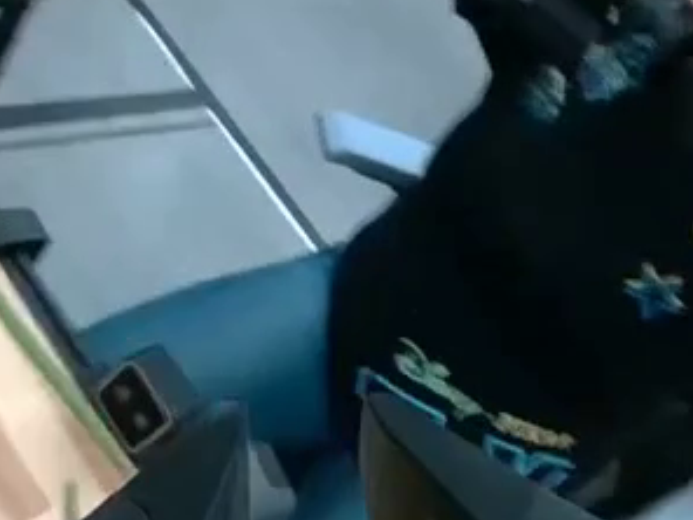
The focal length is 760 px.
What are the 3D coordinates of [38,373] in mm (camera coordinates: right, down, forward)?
(-175, 64, 411)

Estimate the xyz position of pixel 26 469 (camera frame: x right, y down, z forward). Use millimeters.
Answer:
(-167, 109, 372)

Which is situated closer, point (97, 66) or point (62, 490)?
point (62, 490)

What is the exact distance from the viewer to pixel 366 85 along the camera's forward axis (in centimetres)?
307.2

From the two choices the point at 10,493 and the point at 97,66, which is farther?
the point at 97,66

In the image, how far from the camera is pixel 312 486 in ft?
2.558

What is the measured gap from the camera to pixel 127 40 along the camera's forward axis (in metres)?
2.202

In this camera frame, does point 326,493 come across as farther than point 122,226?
No

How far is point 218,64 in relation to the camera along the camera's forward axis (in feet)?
8.057

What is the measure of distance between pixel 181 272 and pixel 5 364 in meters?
1.376

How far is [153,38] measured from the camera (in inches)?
90.36

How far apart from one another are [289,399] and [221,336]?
0.329 ft

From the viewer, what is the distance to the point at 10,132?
167.0 cm

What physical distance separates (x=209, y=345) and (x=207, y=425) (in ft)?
2.369

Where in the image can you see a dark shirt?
[591, 315]

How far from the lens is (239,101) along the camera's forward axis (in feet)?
7.856

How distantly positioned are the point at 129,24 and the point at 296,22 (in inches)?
35.38

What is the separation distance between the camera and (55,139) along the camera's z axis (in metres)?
1.753
